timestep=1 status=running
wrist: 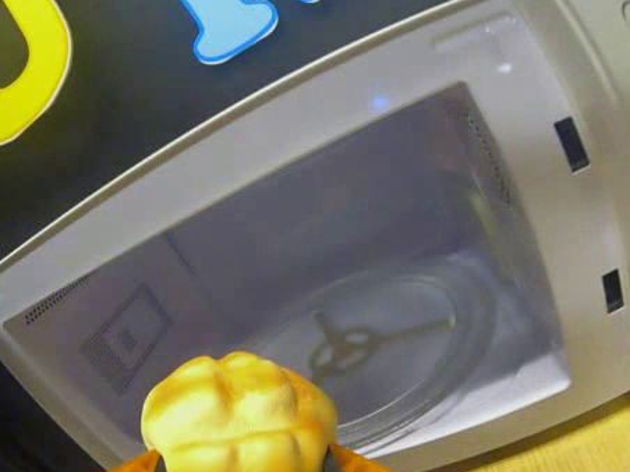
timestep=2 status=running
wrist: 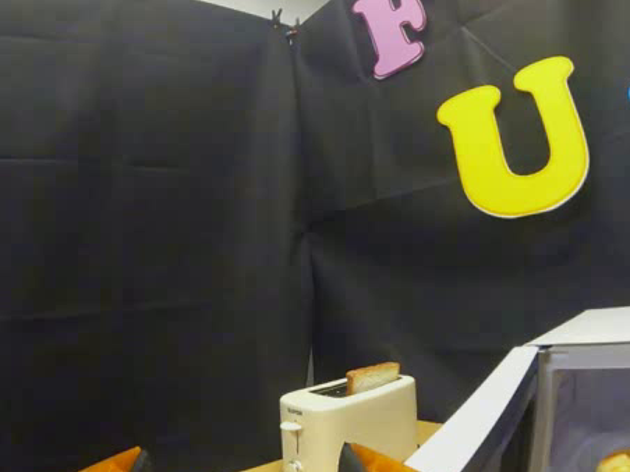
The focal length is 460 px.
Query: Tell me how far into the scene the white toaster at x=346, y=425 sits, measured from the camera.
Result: 54.5 cm
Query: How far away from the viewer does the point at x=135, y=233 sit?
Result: 91.7 cm
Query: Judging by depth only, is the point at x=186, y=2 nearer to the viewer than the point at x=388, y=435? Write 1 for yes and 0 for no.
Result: 0
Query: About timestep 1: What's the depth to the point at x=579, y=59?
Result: 13.1 cm
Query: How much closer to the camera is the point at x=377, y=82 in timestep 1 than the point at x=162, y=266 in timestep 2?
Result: 77.0 cm
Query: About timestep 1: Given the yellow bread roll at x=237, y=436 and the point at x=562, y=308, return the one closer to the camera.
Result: the yellow bread roll at x=237, y=436
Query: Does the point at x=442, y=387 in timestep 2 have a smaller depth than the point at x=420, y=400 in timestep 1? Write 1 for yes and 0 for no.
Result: 0
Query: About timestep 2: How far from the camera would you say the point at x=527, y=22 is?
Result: 73.4 cm
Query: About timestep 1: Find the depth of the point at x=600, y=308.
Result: 18.4 cm
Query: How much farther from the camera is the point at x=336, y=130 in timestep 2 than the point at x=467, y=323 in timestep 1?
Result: 84.0 cm
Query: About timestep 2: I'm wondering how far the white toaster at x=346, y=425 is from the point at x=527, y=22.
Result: 87.5 cm
